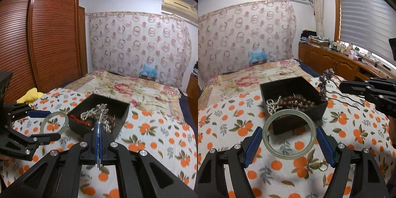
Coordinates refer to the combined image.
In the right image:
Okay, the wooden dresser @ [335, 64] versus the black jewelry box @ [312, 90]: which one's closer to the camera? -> the black jewelry box
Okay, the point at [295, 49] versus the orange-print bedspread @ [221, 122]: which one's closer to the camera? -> the orange-print bedspread @ [221, 122]
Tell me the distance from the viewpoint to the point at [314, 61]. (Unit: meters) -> approximately 1.789 meters
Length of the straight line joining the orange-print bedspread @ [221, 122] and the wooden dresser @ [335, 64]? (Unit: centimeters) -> approximately 156.7 centimeters
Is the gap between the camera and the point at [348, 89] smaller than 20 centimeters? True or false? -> true
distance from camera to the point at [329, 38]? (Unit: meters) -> approximately 1.655 meters
